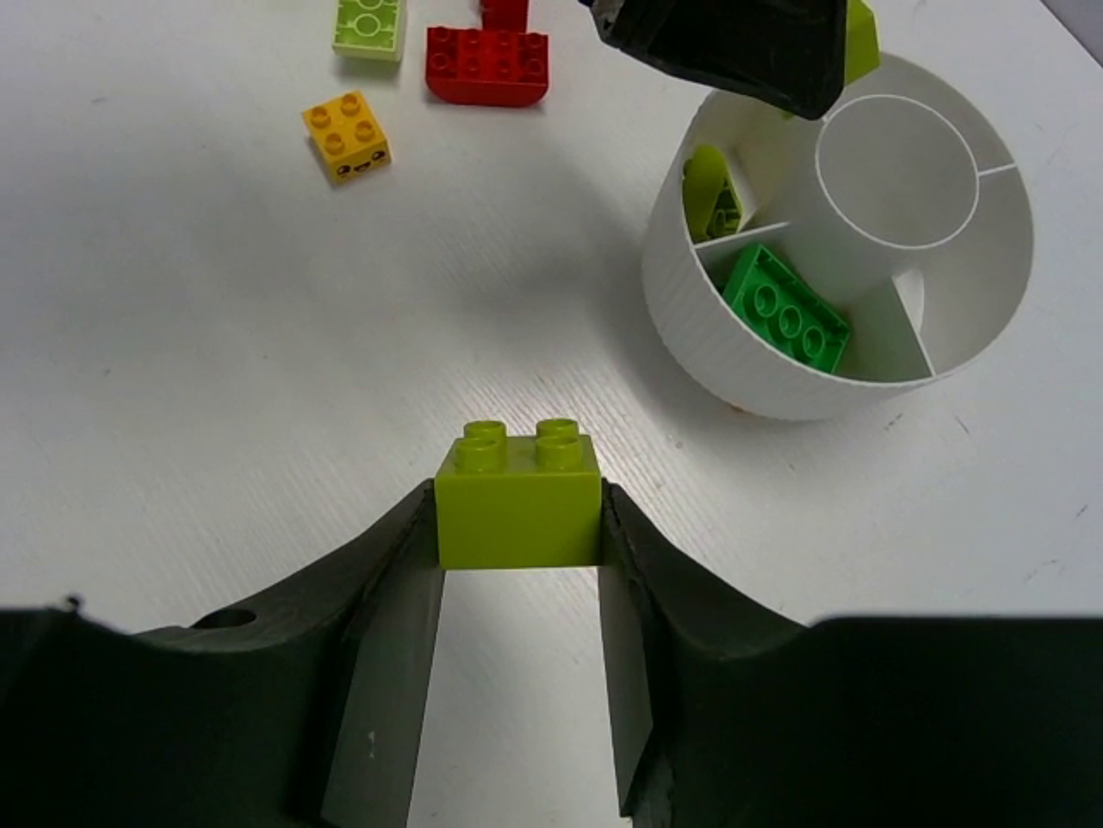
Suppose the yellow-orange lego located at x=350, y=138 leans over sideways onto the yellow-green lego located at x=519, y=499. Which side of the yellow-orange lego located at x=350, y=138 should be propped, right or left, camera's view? Right
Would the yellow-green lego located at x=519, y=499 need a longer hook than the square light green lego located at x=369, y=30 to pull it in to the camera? No
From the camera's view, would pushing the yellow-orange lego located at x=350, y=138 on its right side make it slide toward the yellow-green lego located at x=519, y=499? No
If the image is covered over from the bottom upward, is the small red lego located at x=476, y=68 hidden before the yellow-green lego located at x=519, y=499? No
